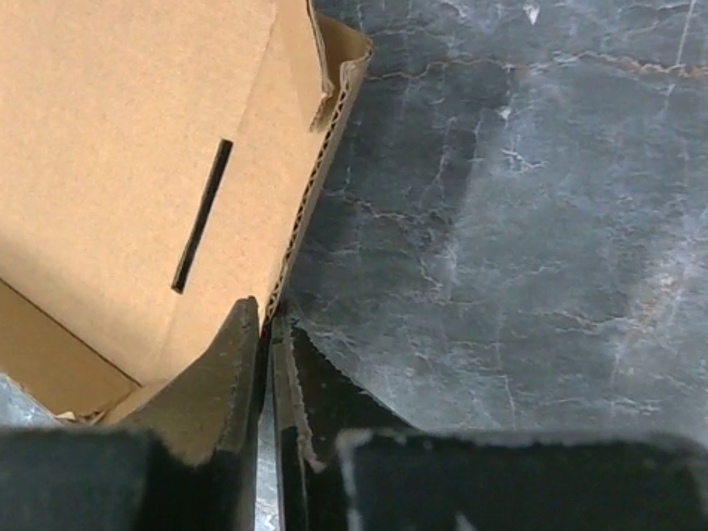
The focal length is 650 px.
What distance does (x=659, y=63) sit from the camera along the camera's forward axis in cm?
15.1

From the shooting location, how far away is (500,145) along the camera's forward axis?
16.4cm

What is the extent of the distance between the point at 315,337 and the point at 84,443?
0.504 feet

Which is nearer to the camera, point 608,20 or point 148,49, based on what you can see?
point 608,20

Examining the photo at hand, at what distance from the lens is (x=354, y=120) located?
175 millimetres

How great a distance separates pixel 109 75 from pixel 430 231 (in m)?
0.10

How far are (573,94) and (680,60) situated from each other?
2.2cm

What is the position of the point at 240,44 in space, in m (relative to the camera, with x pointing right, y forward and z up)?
(-0.030, 0.165, 0.058)

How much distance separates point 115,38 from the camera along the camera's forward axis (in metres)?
0.18

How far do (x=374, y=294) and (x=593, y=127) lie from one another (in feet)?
0.22

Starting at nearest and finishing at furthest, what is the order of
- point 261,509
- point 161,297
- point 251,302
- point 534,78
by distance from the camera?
point 261,509 → point 251,302 → point 534,78 → point 161,297

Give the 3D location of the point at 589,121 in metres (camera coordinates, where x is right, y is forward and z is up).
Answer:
(0.054, 0.157, 0.034)

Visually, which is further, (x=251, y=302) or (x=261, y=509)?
(x=251, y=302)

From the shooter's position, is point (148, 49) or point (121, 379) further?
point (121, 379)

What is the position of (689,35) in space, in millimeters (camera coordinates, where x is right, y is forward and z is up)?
(73, 149, 51)

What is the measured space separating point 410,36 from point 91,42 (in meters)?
0.10

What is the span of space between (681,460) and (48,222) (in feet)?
0.68

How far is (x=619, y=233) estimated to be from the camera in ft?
0.52

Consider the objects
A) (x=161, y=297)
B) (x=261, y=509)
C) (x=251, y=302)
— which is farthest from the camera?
(x=161, y=297)

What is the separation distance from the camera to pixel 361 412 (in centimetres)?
8.5

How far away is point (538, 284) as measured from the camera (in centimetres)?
16.5

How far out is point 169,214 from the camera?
185 millimetres

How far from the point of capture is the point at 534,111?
0.526 ft
